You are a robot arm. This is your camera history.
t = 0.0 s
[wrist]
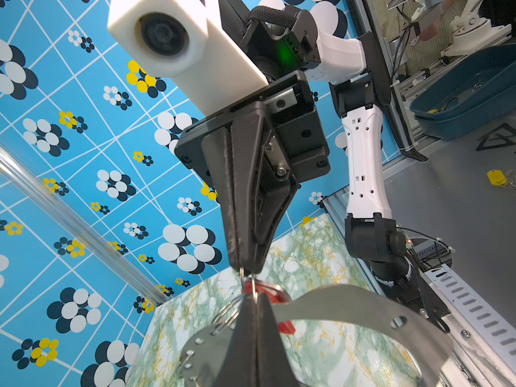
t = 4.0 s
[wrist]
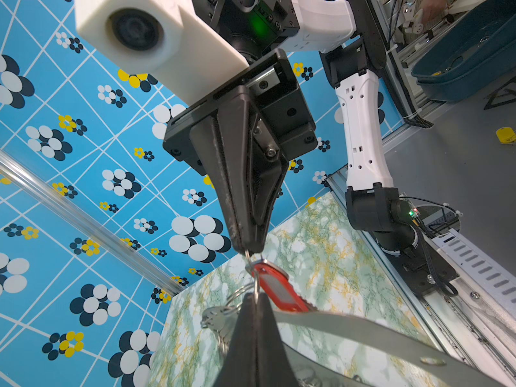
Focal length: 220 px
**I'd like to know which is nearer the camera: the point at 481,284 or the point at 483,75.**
the point at 481,284

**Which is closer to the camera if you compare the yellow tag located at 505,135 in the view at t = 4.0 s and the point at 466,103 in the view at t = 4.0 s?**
the yellow tag located at 505,135 in the view at t = 4.0 s

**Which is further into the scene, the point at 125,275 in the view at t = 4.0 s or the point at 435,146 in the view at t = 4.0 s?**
the point at 125,275 in the view at t = 4.0 s

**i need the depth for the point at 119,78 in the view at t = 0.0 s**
21.1 in

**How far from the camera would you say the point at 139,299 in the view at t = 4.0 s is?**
31.3 in

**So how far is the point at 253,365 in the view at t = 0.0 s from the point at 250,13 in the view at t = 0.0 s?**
9.7 in

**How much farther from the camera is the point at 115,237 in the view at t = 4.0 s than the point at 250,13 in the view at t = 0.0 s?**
22.0 in

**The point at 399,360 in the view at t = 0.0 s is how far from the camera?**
14.1 in

